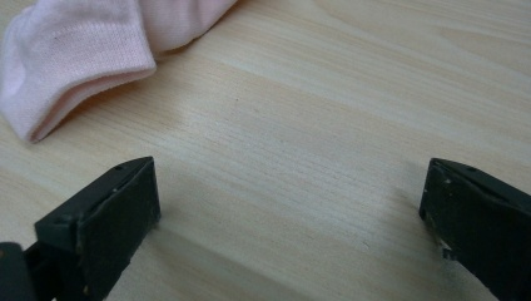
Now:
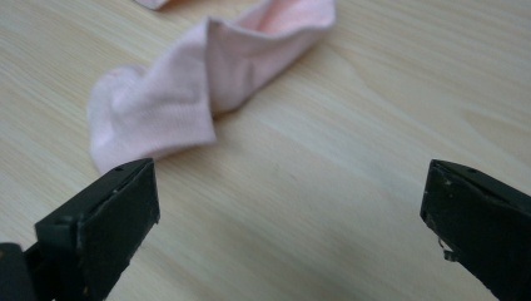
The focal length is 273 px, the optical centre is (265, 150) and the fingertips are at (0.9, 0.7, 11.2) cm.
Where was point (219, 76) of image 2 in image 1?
[155, 2]
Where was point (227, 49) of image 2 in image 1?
out of view
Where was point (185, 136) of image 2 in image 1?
[115, 61]
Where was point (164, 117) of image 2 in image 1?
[84, 37]
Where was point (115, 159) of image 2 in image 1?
[28, 104]
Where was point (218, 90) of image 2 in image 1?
[156, 19]
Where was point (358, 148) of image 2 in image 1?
[329, 73]
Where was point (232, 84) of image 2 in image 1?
[173, 14]
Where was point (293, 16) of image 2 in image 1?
out of view
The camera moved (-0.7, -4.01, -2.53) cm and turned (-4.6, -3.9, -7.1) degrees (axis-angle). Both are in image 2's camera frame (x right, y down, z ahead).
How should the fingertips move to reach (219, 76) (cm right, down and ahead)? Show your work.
In image 1: (155, 2)
Lens distortion: small
With the camera's turn undone = (155, 2) rotated by (4.6, 3.9, 7.1) degrees = (192, -36)
Disparity in y = -36 - 76 = -112 px
Pixels from centre = -36 - 150 = -186 px
Depth = (focal length * move down - pixels from centre * move ahead) / disparity = (273 * (-4.01) - (-186) * (-2.53)) / (-112) = (-1094.73 - 470.58) / (-112) = -1565.31 / (-112) = 14.0 cm
Right of the camera = (x - centre x) * depth / focal length = (219 - 265) * 14.0 / 273 = -2.4 cm
Down from the camera = (y - centre y) * depth / focal length = (76 - 150) * 14.0 / 273 = -3.8 cm
From the fingertips = (right, down, depth) - fingertips = (-2.4, -3.8, 14.0) - (0.9, 0.7, 11.2) = (-3.3, -4.5, 2.8) cm
Between the fingers? no
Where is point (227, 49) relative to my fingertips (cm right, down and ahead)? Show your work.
In image 1: out of view, so can't triangulate
Depth by eye: about 14.0 cm
Right of the camera = (x - centre x) * depth / focal length = (227 - 265) * 14.0 / 273 = -1.9 cm
Down from the camera = (y - centre y) * depth / focal length = (49 - 150) * 14.0 / 273 = -5.2 cm
From the fingertips = (right, down, depth) - fingertips = (-1.9, -5.2, 14.0) - (0.9, 0.7, 11.2) = (-2.8, -5.9, 2.8) cm
Between the fingers? no
